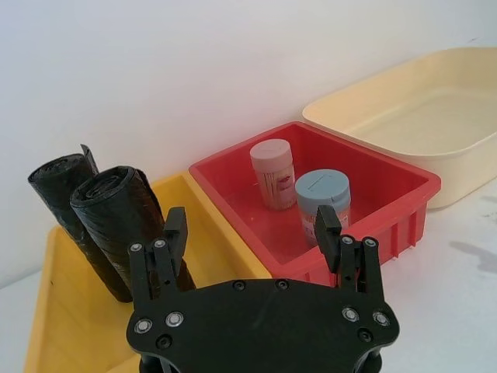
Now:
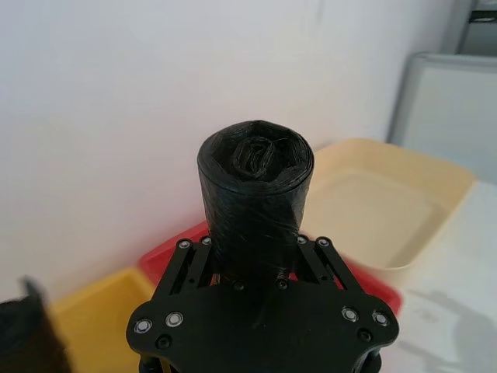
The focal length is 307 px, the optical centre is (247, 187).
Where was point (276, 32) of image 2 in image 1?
out of view
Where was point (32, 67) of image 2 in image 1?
[64, 21]
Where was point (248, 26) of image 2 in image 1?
out of view
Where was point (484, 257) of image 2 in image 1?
out of view
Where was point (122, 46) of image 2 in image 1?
out of view
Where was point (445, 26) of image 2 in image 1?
out of view
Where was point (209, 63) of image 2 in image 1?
out of view
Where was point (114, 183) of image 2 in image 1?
[145, 115]
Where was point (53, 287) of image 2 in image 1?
hidden
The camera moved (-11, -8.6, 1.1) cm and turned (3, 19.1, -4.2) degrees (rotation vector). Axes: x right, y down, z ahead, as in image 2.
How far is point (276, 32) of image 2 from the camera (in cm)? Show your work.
Match in image 1: out of view, so can't triangulate
Depth by eye: about 42.6 cm
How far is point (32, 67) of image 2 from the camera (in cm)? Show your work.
Match in image 1: (64, 21)
Lens distortion: small
Corrected for the turn = (64, 21) rotated by (-3, -19.1, 4.2) degrees = (-88, -27)
Disparity in x = -88 - 32 = -120 px
Pixels from centre = -88 - 247 = -335 px
Depth = (focal length * move right - pixels from centre * move ahead) / disparity = (307 * (-11) - (-335) * 1.1) / (-120) = (-3377 - (-368.5)) / (-120) = -3008.5 / (-120) = 25.1 cm
